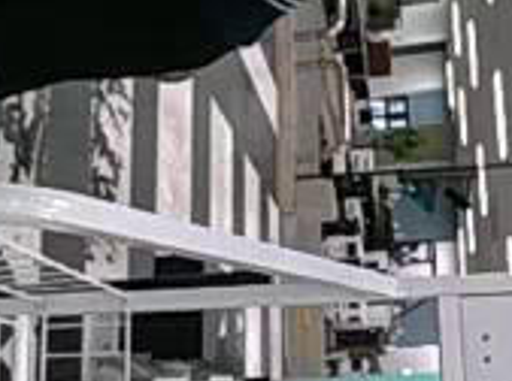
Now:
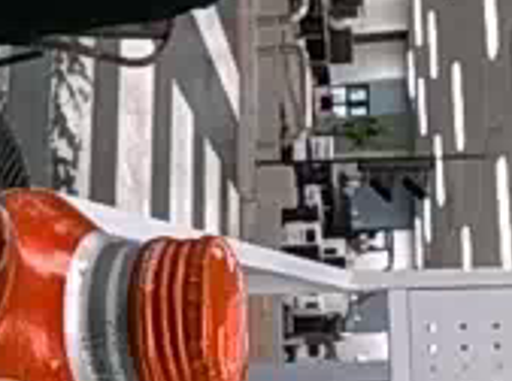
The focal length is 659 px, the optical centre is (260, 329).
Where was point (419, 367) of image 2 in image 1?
[474, 379]
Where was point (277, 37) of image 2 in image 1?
[314, 52]
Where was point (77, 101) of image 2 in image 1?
[117, 120]
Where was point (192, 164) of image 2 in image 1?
[231, 178]
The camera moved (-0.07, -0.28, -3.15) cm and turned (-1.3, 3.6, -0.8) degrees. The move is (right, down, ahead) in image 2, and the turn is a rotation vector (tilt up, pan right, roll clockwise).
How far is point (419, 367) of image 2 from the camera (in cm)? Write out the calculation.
In image 1: (474, 379)
Lens distortion: small
Corrected for the turn = (474, 379) rotated by (1.3, -3.6, 0.8) degrees = (428, 366)
Disparity in x = 428 - 419 = 9 px, too small to triangulate
Estimated depth ≈ 51.2 cm
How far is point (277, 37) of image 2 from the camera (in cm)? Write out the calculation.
In image 1: (314, 52)
Lens distortion: small
Corrected for the turn = (314, 52) rotated by (1.3, -3.6, 0.8) degrees = (277, 36)
Disparity in y = 36 - 37 = -1 px, too small to triangulate
Estimated depth ≈ 690.3 cm
